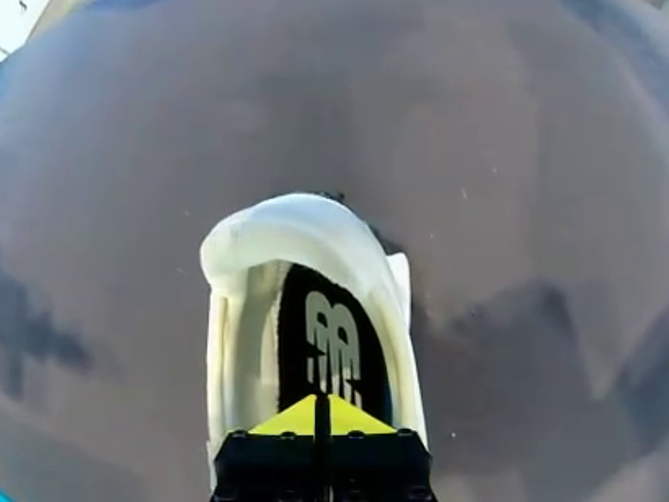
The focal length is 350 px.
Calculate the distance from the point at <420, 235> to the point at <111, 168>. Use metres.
0.231

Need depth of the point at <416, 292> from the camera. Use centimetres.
19.2

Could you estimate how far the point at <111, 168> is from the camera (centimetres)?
22.3

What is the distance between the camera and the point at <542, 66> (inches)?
8.2

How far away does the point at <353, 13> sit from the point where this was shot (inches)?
8.9

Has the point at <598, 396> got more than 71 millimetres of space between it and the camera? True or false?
True.

